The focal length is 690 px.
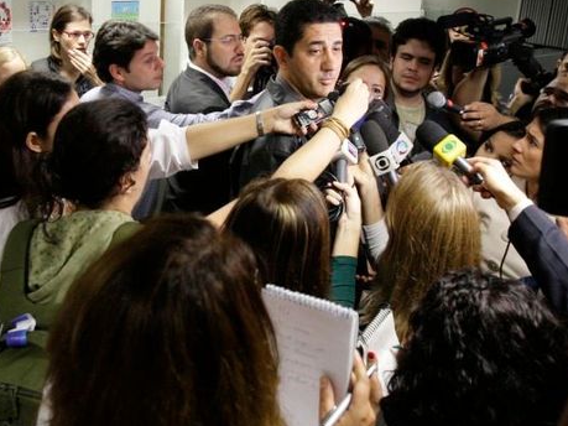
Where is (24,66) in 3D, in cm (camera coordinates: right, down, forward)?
(-91, -51, 236)

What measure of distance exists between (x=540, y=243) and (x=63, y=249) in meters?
0.92

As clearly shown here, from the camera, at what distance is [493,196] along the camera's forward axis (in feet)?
5.04

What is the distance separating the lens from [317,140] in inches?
70.7

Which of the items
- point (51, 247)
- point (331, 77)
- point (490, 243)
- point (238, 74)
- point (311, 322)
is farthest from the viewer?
point (238, 74)

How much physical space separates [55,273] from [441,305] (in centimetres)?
67

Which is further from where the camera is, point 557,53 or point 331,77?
point 557,53

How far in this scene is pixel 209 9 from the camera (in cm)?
302

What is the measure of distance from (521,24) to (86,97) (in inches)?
88.2

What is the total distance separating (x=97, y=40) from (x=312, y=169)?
1.24 m

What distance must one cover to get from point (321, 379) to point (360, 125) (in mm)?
1221

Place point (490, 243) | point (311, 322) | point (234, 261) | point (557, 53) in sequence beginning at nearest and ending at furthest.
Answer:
point (234, 261) < point (311, 322) < point (490, 243) < point (557, 53)

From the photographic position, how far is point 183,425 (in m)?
0.75

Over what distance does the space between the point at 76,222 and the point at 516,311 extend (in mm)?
790

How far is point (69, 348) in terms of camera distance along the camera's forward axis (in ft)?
2.56

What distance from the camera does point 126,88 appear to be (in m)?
2.56

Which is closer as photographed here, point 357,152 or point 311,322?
point 311,322

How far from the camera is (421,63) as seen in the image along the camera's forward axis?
9.95 ft

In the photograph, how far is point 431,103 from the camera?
2.90 metres

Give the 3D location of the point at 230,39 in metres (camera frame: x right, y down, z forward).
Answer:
(-0.23, -0.75, 2.96)

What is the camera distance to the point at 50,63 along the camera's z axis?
307 cm

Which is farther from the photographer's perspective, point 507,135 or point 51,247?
point 507,135

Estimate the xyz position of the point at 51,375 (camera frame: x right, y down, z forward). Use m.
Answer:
(-0.28, 0.19, 0.82)
